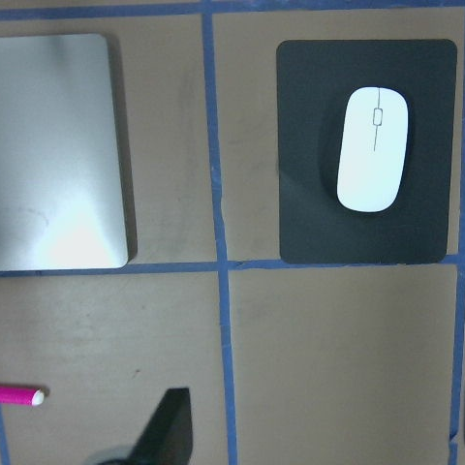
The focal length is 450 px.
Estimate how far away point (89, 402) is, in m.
0.472
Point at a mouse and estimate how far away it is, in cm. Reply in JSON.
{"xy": [374, 138], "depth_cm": 40.1}
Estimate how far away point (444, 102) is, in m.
0.417
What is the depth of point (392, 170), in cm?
40.9
